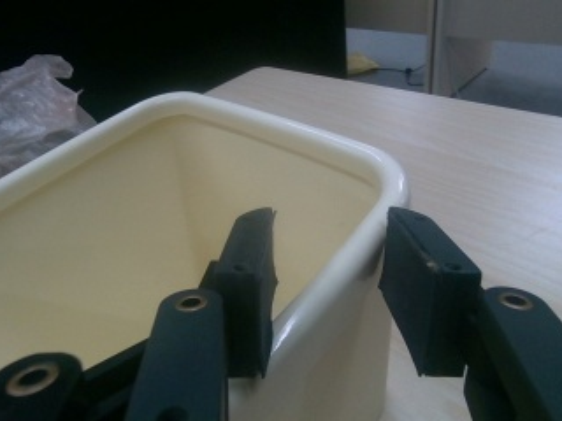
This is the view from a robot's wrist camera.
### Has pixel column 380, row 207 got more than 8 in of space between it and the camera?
No.

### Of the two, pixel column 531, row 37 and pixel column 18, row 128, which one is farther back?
Pixel column 531, row 37.

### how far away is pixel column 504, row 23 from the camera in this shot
54.1 in.

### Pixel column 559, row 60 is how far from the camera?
76.4 in.

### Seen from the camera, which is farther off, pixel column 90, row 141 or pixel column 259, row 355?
Pixel column 90, row 141.

